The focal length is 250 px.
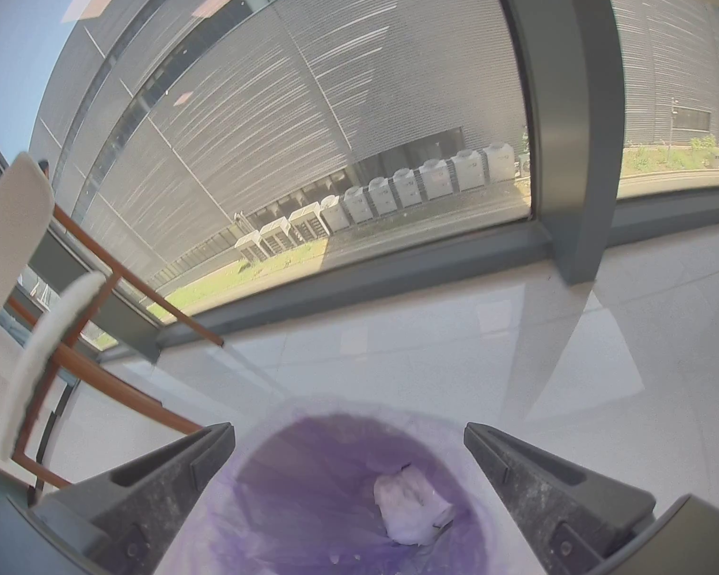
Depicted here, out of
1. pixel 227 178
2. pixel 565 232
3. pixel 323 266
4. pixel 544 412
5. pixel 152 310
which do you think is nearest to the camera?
pixel 544 412

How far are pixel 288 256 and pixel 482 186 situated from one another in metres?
0.479

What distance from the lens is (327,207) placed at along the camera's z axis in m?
0.525

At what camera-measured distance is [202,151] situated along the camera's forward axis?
0.436 metres

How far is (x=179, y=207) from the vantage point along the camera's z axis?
1.762 ft

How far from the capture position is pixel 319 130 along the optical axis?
1.349ft

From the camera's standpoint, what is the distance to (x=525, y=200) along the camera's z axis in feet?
1.466

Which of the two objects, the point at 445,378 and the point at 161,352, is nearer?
the point at 445,378

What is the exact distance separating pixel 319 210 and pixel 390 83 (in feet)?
0.945

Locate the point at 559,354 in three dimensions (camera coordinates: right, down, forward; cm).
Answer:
(32.1, 9.9, 32.0)

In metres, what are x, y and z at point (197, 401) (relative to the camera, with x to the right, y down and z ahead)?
(-0.470, 0.323, 0.584)

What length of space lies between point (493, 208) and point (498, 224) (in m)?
0.039

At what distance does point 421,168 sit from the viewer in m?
0.445

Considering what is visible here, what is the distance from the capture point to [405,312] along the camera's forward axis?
1.663ft

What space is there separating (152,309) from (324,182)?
97.0 centimetres

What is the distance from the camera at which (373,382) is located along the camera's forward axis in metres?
0.430

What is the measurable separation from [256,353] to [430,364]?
0.451 metres

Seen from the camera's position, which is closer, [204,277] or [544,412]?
[544,412]

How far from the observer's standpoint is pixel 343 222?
0.546 meters

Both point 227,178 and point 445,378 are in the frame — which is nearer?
point 445,378

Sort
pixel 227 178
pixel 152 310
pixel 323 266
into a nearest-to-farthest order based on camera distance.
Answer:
pixel 227 178 → pixel 323 266 → pixel 152 310

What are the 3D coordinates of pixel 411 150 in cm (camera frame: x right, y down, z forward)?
(9.6, -25.3, 42.4)

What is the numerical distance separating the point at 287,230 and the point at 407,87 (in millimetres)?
392
